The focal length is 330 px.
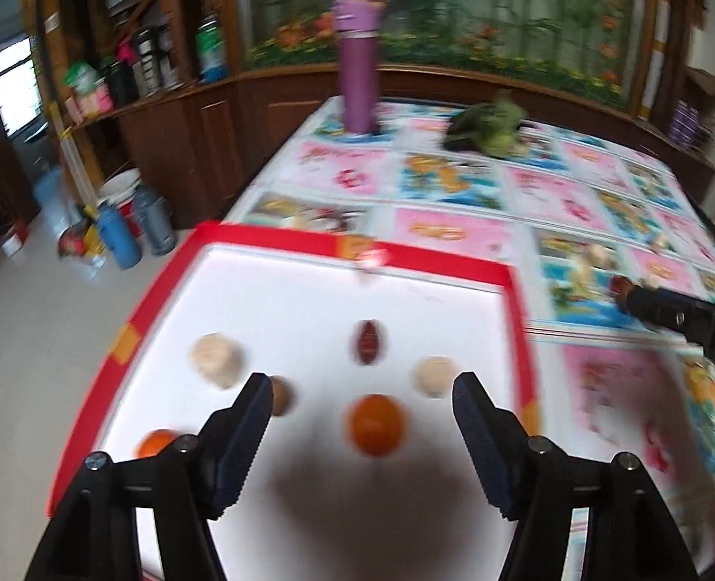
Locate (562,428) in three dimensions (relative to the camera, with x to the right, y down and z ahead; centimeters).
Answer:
(13.2, 8.9, 17.0)

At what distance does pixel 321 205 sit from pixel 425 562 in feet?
1.043

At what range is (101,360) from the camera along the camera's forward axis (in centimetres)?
102.2

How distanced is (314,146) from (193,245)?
25.8 centimetres

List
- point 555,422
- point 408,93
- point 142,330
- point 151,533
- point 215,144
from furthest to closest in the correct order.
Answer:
point 215,144
point 408,93
point 142,330
point 555,422
point 151,533

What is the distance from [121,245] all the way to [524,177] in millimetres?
1620

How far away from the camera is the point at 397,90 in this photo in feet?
3.563

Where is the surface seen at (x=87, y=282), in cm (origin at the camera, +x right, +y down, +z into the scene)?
(-142.9, -4.9, 132.4)

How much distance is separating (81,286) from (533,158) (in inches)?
76.91

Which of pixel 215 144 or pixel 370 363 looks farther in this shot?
pixel 215 144

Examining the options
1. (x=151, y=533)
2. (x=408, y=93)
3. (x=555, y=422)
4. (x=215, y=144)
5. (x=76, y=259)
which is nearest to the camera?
(x=151, y=533)

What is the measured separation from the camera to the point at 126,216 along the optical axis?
1309 millimetres

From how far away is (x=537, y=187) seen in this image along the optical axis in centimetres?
37.0

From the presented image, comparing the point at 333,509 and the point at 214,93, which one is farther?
the point at 214,93

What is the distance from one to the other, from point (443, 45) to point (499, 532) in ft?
4.679

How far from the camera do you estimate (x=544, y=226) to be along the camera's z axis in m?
0.312

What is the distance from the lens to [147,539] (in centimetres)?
11.6

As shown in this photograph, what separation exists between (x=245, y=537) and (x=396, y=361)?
139 millimetres

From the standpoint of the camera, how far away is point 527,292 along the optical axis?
0.825 feet

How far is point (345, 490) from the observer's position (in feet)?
0.488

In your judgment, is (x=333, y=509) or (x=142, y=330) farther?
(x=142, y=330)

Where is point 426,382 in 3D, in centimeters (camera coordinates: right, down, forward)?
(4.0, 5.3, 18.2)

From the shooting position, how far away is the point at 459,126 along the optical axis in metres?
0.393
